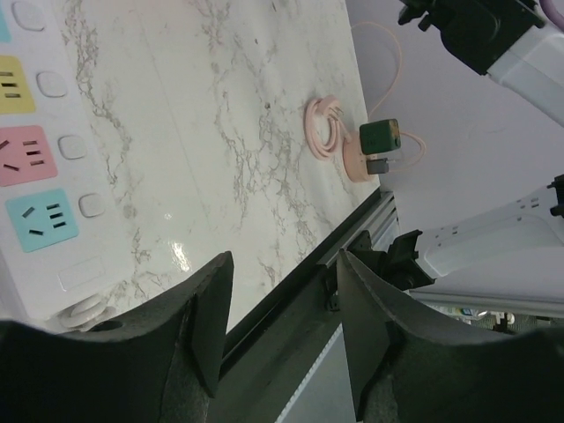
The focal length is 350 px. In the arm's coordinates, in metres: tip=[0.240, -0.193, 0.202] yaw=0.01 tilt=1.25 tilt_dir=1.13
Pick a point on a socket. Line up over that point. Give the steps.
Socket: pixel (70, 176)
Going straight down, the gripper lands at: (102, 258)
Offset right in the picture: about -0.026 m
Offset up in the picture: about 0.055 m
Picture right, in the arm's axes = (cos(yaw), sin(yaw)) = (cos(0.01), sin(0.01)) = (1.000, 0.010)
Picture up, in the arm's axes = (-sin(yaw), cos(yaw)) = (-0.010, 1.000)
Move = offset right * picture right + offset up * picture up = -0.026 * (1.000, 0.010) + 0.055 * (-0.010, 1.000) = (-0.027, 0.055) m
New position = tip + move = (0.240, -0.193) + (-0.027, 0.055) = (0.213, -0.138) m
Length of the move = sqrt((-0.027)^2 + 0.055^2) = 0.061 m
Lined up before moving (within 0.02 m)? 0.061 >= 0.02, so no
